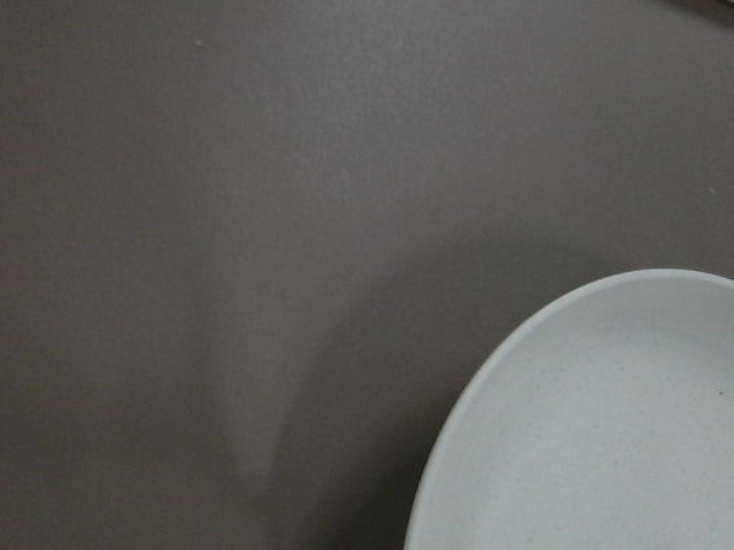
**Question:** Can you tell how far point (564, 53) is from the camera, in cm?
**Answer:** About 27.2 cm

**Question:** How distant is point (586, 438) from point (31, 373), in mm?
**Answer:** About 170 mm

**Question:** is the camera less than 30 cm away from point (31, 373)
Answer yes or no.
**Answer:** Yes

